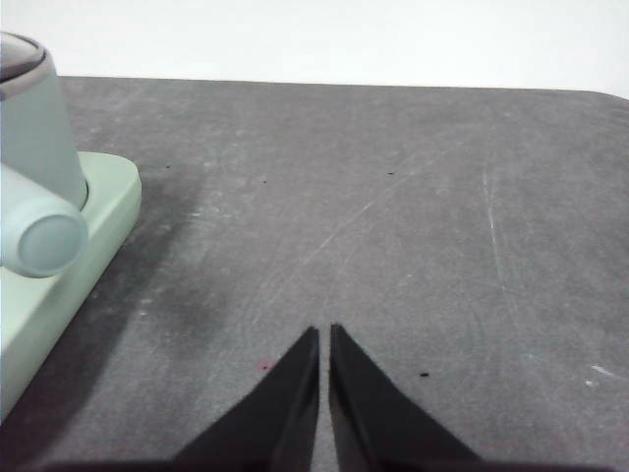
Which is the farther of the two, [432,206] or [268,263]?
[432,206]

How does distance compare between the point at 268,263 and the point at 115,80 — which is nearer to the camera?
the point at 268,263

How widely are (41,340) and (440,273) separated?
24.7 centimetres

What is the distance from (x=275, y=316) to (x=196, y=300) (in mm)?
55

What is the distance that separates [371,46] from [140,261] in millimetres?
486

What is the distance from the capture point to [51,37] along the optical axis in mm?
657

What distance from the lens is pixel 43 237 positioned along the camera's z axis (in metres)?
0.160

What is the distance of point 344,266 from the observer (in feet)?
1.067

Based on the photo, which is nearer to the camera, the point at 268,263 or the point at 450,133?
the point at 268,263

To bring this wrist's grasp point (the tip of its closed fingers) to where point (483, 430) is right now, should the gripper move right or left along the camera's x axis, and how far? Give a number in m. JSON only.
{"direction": "right", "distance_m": 0.080}

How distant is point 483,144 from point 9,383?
1.587ft

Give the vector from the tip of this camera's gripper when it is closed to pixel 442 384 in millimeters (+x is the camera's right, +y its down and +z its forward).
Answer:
(65, 53, 121)

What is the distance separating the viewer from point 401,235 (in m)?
0.360

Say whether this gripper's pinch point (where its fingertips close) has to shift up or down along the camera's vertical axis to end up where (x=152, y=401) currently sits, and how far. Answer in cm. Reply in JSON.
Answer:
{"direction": "down", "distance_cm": 5.7}

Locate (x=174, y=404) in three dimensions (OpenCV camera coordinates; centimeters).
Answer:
(-7.7, 8.8, 23.0)

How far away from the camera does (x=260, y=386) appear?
0.088 metres

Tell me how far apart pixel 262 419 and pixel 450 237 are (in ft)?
1.005

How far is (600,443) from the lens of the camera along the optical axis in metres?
0.219

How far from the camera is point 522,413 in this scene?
231mm

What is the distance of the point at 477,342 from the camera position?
0.883 ft

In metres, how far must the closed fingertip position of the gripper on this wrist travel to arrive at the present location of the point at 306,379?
0.032

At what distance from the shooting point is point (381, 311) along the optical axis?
0.290 meters

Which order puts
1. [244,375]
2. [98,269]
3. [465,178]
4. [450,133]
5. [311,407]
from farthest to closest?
[450,133] > [465,178] > [98,269] > [244,375] > [311,407]

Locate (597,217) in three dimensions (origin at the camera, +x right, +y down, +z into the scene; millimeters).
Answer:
(240, -15, 389)

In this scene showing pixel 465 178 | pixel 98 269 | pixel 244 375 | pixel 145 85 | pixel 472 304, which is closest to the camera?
pixel 244 375

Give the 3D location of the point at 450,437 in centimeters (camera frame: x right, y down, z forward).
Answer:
(2.1, 3.3, 7.2)

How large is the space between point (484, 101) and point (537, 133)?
0.116 meters
